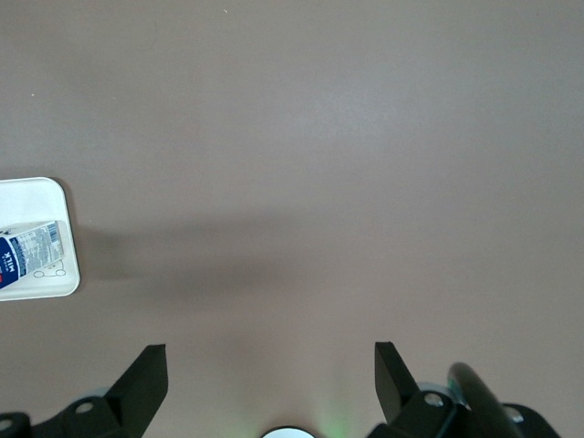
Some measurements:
[request] What's the straight distance from the surface at (380, 356) over to the tray @ (36, 193)? Measure in millimeters. Return JSON.
[reply] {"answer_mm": 698}
[request] What's the straight distance from the surface at (31, 307) over to the surface at (181, 26)? Measure in millimeters. Return JSON.
[reply] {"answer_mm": 588}
[request] What's the straight distance from the surface at (73, 407) over to the surface at (501, 29)? Measure in millimeters. Return JSON.
[reply] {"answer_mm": 729}
[request] What's the straight distance from the surface at (70, 203) over to the surface at (20, 324)? Measure in millimeters. Return JSON.
[reply] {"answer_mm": 265}
[request] Next: the surface at (380, 356) or the surface at (31, 307), which is closer to the camera? Return JSON.
[reply] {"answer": "surface at (380, 356)"}
[request] Which is closer to where the photo was taken from, the surface at (501, 29) or the surface at (20, 324)? Return JSON.
[reply] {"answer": "surface at (501, 29)"}
[request] Please compare the surface at (73, 407) and the tray @ (36, 193) and say which is nearer to the camera. Return JSON.
[reply] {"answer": "surface at (73, 407)"}
[request] How much distance separates the camera from the surface at (181, 26)? Measure in millimeters. Return JSON.
[reply] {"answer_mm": 580}
